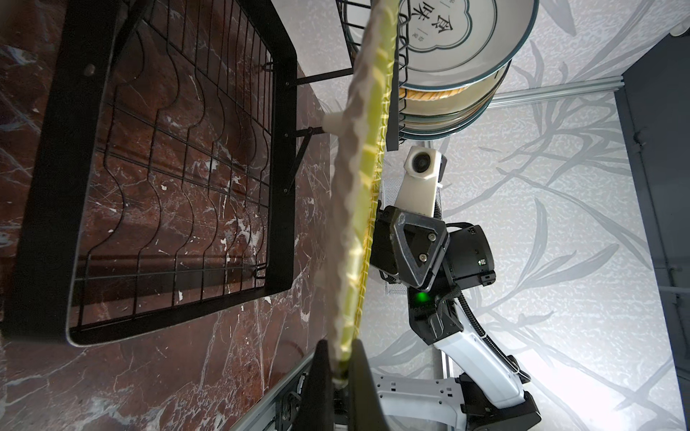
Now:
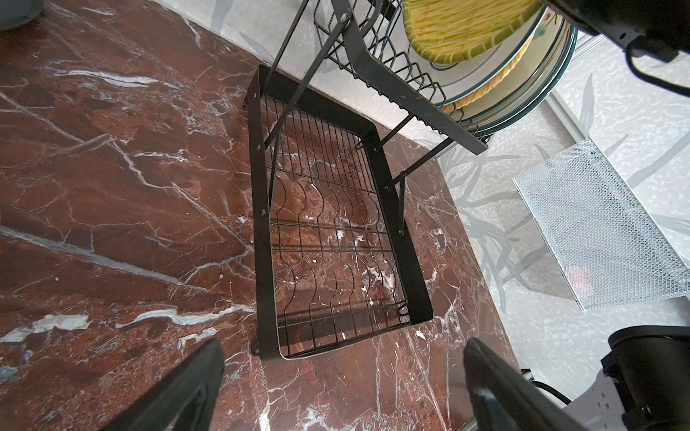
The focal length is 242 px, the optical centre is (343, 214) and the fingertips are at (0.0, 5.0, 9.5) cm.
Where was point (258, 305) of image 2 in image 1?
[24, 232]
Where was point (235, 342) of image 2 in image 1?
out of view
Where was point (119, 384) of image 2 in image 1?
out of view
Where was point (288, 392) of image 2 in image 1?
[57, 379]
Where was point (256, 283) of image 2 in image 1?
[28, 191]
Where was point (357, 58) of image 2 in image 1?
out of view
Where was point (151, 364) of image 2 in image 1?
out of view
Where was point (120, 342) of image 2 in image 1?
out of view
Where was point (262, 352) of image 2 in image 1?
[11, 323]
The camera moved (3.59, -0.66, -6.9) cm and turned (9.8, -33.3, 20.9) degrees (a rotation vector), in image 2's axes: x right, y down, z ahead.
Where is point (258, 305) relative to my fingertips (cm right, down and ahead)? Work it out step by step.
Same point in image 1: (24, 232)
Lens distortion: small
With the camera's turn undone = (24, 232) rotated by (-9.8, 33.3, -20.9) degrees = (271, 318)
Shift in x = 271 − 258 = 13 px
Pixels from centre = 271 − 343 = -72 px
Depth = (focal length × move right − pixels from centre × move ahead) / shift = (242 × 3.59 − (-72) × (-6.9)) / 13 = (868.78 − 496.8) / 13 = 371.98 / 13 = 28.6 cm
Right of the camera ≈ -10.0 cm
Down from the camera ≈ 10.1 cm
Offset = (right, down, depth) − fingertips = (-10.0, 10.1, 28.6) − (0.0, 5.0, 9.5) = (-10.0, 5.1, 19.1) cm
Between the fingers? no
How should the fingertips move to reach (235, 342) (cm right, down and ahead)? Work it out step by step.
Same point in image 1: out of view, so can't triangulate
Depth ≈ 27.5 cm
Right of the camera ≈ -12.3 cm
Down from the camera ≈ 13.6 cm
Offset = (right, down, depth) − fingertips = (-12.3, 13.6, 27.5) − (0.0, 5.0, 9.5) = (-12.3, 8.6, 18.0) cm
Between the fingers? no
